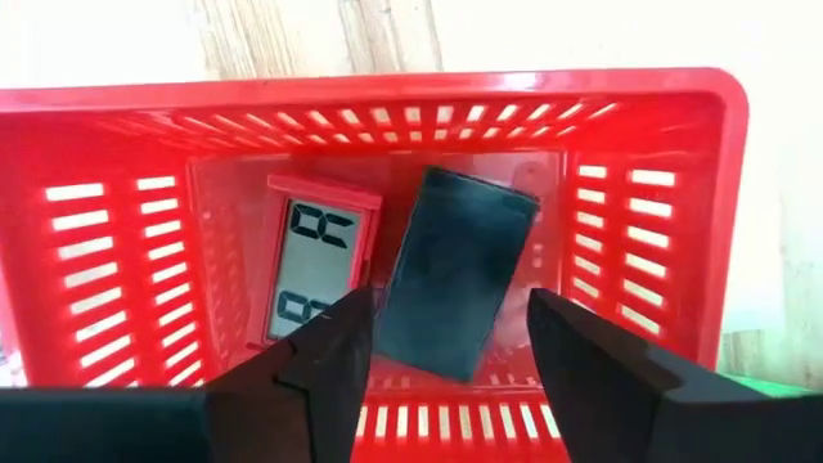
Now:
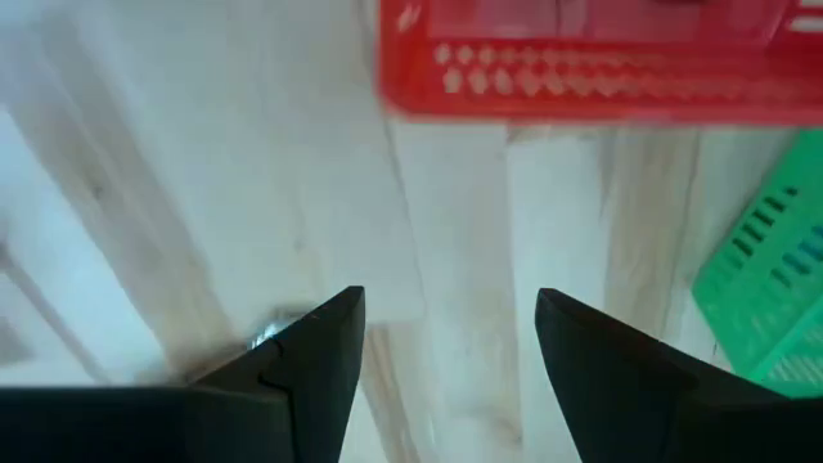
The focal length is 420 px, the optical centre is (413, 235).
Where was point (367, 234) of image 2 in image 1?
out of view
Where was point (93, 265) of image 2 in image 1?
out of view
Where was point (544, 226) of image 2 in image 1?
out of view
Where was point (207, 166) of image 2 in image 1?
out of view
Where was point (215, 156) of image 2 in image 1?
out of view
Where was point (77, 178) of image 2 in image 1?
out of view
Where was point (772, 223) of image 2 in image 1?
out of view
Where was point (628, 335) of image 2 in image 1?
on the gripper
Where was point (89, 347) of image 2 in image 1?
out of view
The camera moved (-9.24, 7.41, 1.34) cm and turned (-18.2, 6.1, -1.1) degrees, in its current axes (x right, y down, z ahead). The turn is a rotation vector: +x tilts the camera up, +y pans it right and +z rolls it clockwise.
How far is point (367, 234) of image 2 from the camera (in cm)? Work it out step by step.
Same point in image 1: out of view, so can't triangulate
Estimated depth: about 18.2 cm
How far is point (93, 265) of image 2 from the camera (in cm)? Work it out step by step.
Same point in image 1: out of view, so can't triangulate
Estimated depth: about 18.1 cm
